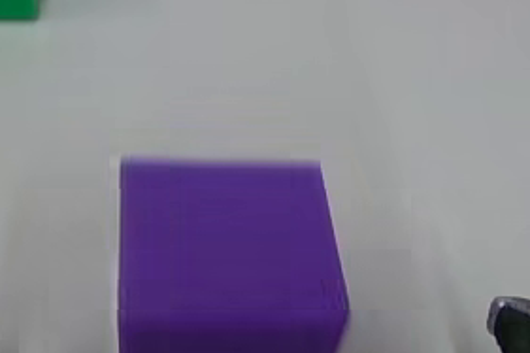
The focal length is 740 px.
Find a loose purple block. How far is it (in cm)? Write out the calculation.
Pixel: (232, 287)
Endpoints: (119, 291), (346, 291)
Size in pixels = 346 - 119 = 227 px
Physical size ≈ 2.8 cm
Depth = focal length · physical size / size in pixels = 740 · 2.8 / 227 = 9.1 cm
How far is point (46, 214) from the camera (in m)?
0.132
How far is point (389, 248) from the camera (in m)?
0.130
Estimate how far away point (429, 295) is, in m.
0.124
